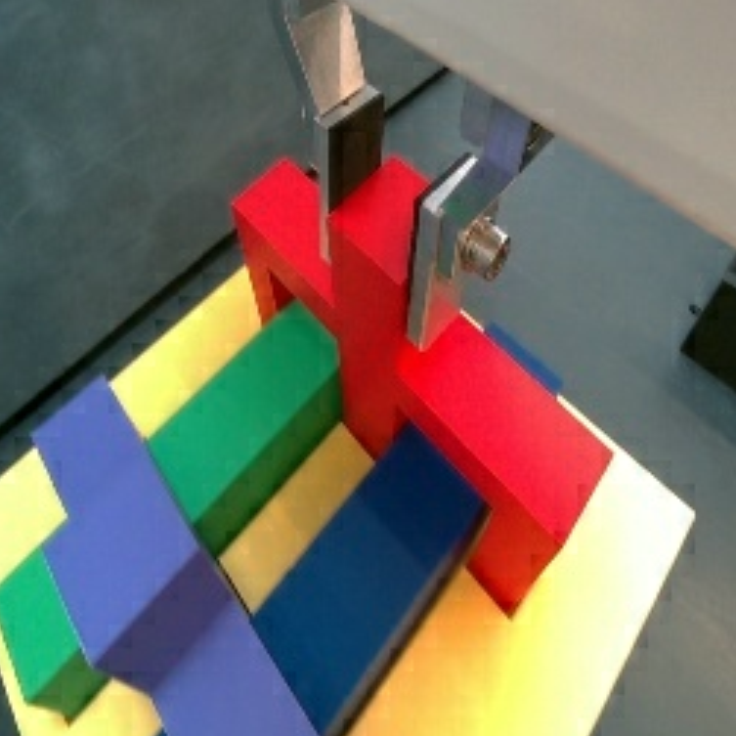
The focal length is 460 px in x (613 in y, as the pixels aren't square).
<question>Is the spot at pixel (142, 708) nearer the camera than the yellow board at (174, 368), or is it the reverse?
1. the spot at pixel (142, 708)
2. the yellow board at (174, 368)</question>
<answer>1. the spot at pixel (142, 708)</answer>
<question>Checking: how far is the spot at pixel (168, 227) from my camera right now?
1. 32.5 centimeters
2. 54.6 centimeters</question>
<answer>1. 32.5 centimeters</answer>
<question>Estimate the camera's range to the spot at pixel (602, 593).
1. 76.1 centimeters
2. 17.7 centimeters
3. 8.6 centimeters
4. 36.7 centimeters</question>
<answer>2. 17.7 centimeters</answer>
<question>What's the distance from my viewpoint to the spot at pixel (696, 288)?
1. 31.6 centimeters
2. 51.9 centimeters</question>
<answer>1. 31.6 centimeters</answer>
